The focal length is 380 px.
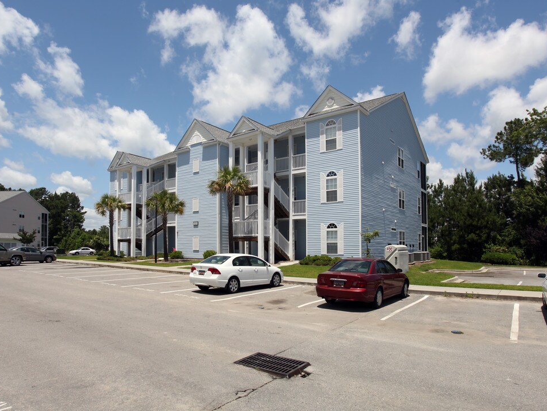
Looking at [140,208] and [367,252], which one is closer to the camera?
[367,252]

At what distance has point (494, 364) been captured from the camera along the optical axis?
603cm

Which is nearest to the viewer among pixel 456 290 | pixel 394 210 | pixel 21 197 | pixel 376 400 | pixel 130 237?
pixel 376 400

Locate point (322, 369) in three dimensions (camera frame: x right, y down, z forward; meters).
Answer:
(0.74, 2.45, 5.73)

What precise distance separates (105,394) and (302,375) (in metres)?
2.59

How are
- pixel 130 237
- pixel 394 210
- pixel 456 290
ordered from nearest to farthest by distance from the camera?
pixel 456 290 < pixel 394 210 < pixel 130 237

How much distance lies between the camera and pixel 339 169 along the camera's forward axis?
2584 centimetres

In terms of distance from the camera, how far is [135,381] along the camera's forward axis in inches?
202

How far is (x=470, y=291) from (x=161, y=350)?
11.5 meters

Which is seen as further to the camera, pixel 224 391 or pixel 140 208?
pixel 140 208

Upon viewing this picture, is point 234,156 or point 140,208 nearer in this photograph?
point 234,156

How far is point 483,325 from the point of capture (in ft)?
29.3

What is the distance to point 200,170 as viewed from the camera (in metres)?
33.2

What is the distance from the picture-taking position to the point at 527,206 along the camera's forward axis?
36.0 metres

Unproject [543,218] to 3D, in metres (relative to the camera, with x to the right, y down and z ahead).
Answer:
(24.67, 1.17, 34.58)

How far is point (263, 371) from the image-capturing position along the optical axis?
5.58m

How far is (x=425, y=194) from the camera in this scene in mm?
37688

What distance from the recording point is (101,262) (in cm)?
3116

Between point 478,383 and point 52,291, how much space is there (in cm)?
1450

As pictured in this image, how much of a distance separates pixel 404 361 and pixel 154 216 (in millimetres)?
34818

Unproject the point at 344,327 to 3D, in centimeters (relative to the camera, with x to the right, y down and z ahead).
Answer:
(160, 276, 860)

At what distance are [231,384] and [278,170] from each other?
25.2m

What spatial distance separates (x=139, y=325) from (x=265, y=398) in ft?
16.3
